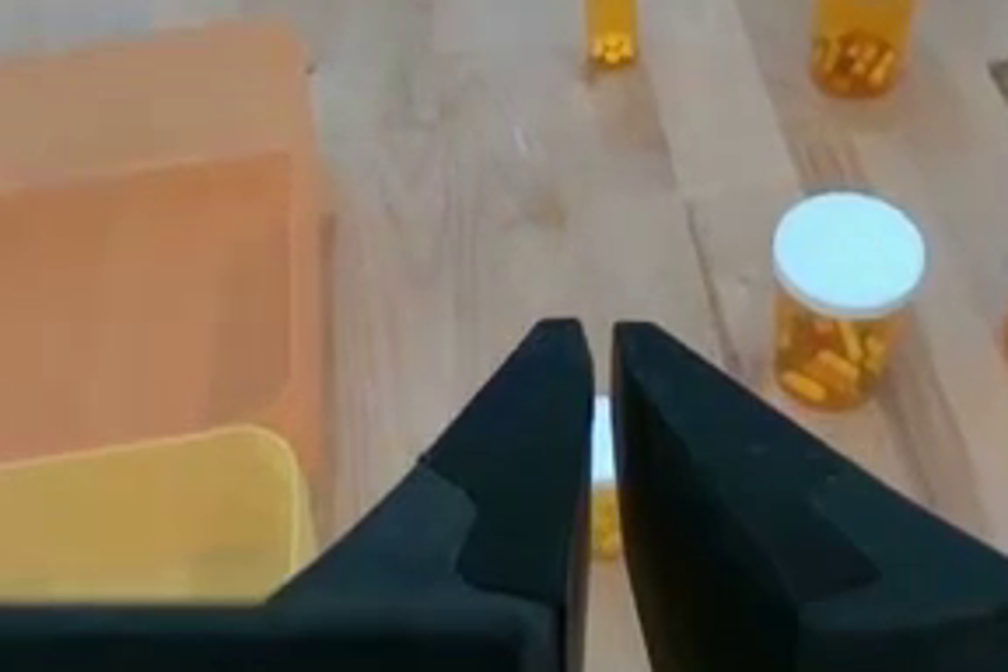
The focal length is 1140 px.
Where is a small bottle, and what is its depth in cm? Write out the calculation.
Location: (852, 243)
Edges: (778, 301), (908, 301)
Apparent size = 908 - 778 = 130 px
Real size ~ 3.7 cm
Depth = focal length * real size / apparent size = 1140 * 3.7 / 130 = 32.4 cm
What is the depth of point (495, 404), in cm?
8.6
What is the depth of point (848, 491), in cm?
7.0
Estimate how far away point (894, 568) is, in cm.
6.1
